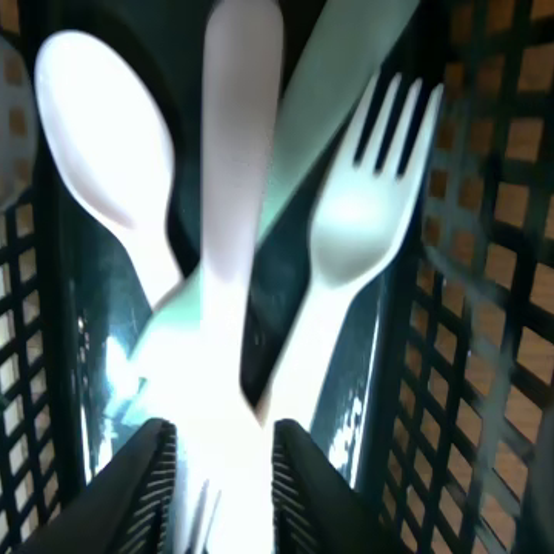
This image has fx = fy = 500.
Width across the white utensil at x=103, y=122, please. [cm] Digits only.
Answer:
3.2
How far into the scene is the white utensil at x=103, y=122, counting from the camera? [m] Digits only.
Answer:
0.134
